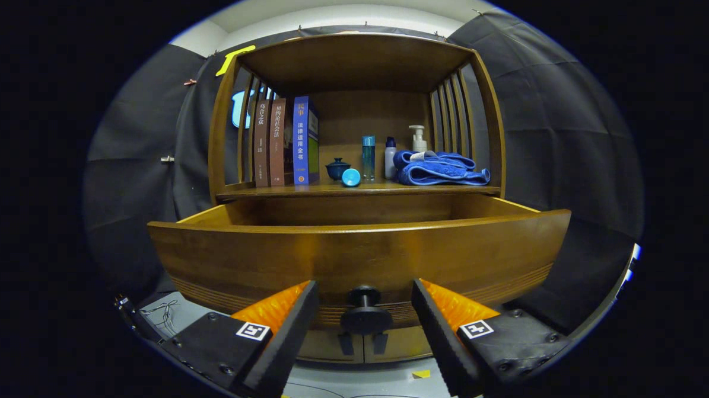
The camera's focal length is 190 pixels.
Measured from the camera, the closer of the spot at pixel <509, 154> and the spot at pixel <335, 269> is the spot at pixel <335, 269>.
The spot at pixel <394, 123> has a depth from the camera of 61.5 centimetres.
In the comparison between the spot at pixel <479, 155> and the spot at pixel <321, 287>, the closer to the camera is the spot at pixel <321, 287>.
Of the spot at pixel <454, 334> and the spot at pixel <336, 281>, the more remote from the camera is the spot at pixel <336, 281>.
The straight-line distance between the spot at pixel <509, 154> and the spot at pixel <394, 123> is 59.9 centimetres.
